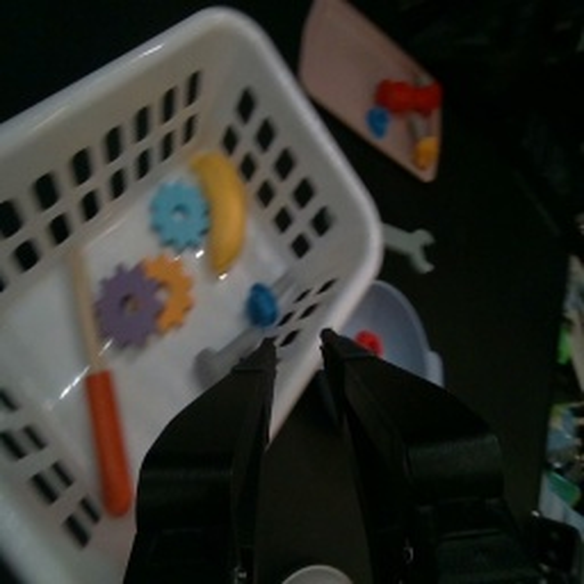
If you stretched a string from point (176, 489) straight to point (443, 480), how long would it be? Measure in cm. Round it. 5 centimeters
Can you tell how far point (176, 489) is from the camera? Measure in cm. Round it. 7 centimeters
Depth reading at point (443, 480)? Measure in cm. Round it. 7 centimeters
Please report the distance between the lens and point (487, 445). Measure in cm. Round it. 7 centimeters
